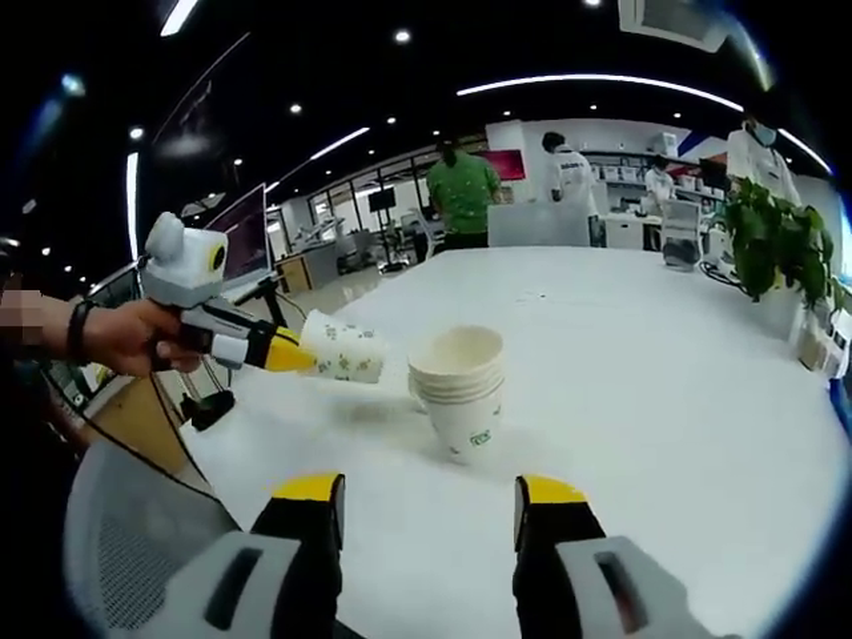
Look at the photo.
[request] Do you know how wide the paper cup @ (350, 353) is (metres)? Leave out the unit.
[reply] 0.055
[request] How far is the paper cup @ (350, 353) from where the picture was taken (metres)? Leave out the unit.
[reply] 0.253
